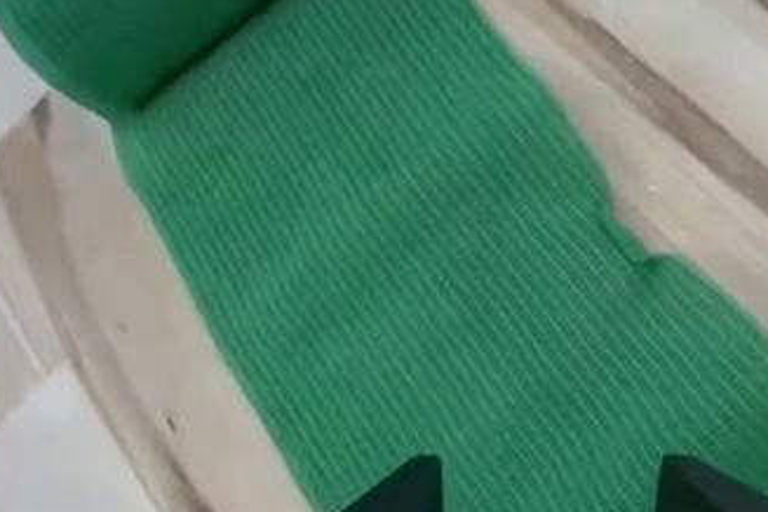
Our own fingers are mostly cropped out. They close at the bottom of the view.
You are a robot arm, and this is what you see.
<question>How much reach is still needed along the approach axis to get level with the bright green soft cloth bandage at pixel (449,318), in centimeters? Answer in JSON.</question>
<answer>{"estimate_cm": 7.1}</answer>
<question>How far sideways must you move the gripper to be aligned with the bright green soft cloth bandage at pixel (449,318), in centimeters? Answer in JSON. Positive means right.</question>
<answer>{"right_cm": -1.9}</answer>
